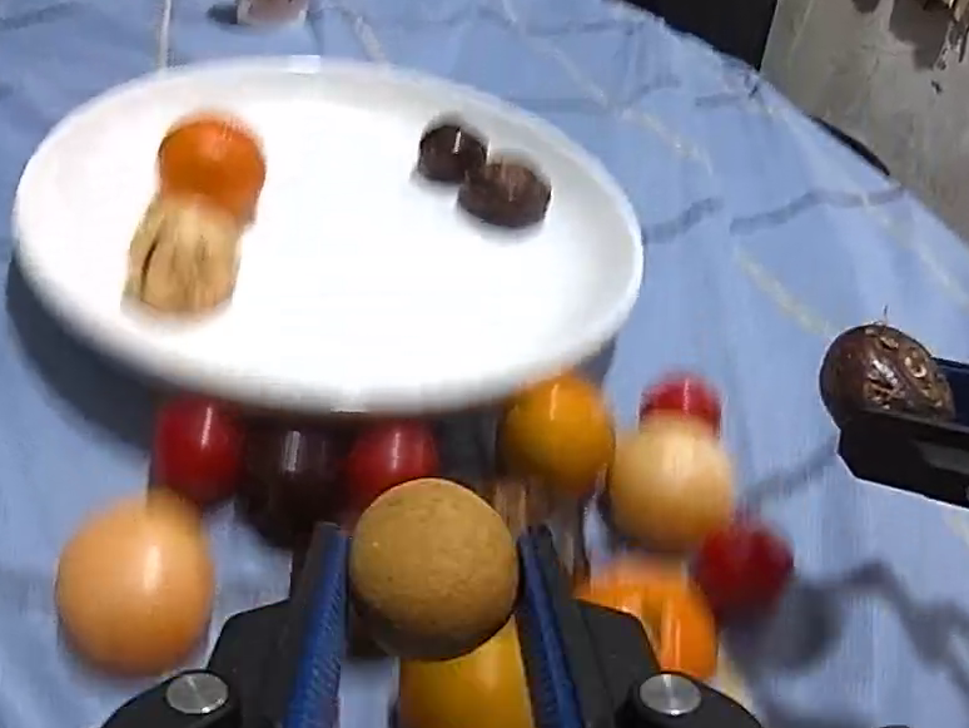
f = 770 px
If a scanner read the photo column by column starting from the left, which would it reach first: the round tan-brown fruit located at x=430, y=566 or the striped pale fruit located at x=183, y=275?
the striped pale fruit
For a time-of-flight sensor at the lens, would the round tan-brown fruit located at x=430, y=566 or the striped pale fruit located at x=183, y=275 return its echo earlier? Answer the striped pale fruit located at x=183, y=275 or the round tan-brown fruit located at x=430, y=566.
the round tan-brown fruit
Which side of the striped pale fruit located at x=183, y=275 needs a block so the round tan-brown fruit located at x=430, y=566 can't slide sideways into it, left or right, from the camera's view?
right
